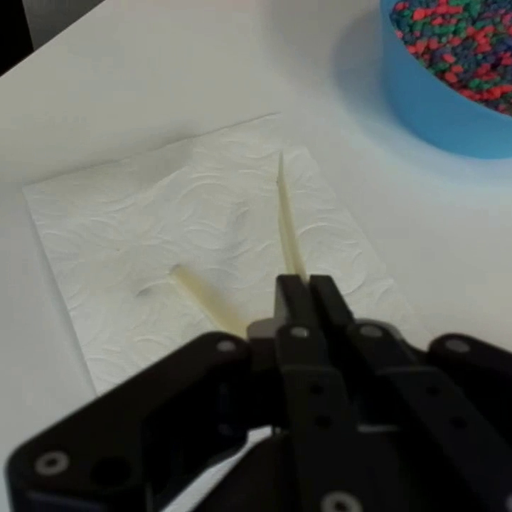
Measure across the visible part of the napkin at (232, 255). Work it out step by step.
True size ~ 18.0 cm
Endpoints: (64, 304), (355, 221)
Apparent size = sqrt((355 - 64)**2 + (304 - 221)**2) = 303 px
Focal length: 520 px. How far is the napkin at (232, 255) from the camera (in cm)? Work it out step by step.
Distance from the camera = focal length * true size / apparent size = 520 * 18.0 / 303 = 30.9 cm
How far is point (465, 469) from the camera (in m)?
0.076
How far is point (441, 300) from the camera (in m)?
0.304
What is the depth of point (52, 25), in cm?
121.7
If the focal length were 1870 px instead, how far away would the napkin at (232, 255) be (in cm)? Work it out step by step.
Distance from the camera = focal length * true size / apparent size = 1870 * 18.0 / 303 = 111.1 cm
